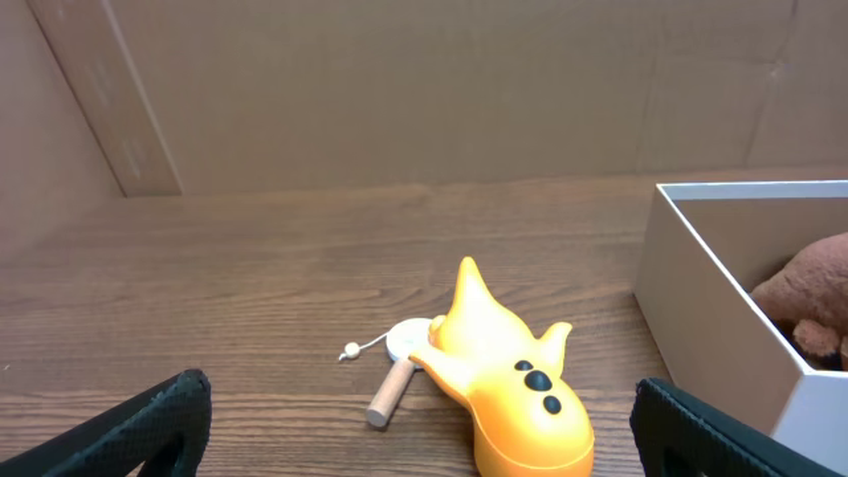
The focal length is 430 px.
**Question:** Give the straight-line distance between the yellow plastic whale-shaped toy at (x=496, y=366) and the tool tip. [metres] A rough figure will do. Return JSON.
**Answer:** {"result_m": 0.16}

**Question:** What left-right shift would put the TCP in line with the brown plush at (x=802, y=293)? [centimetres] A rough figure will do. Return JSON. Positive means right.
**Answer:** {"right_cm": 26}

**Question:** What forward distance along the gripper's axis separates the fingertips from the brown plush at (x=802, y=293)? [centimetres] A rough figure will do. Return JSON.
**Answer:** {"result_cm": 18}

